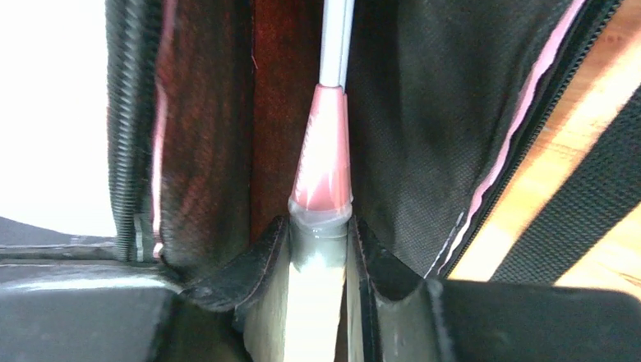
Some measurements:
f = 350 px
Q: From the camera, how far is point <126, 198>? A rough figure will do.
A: 8 centimeters
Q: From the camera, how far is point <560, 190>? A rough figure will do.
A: 12 centimeters
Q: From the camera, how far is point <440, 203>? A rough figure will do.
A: 15 centimeters
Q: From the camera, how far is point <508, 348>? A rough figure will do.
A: 3 centimeters
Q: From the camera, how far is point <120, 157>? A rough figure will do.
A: 8 centimeters
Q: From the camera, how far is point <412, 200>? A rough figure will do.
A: 16 centimeters
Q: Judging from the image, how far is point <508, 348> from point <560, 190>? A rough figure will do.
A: 11 centimeters
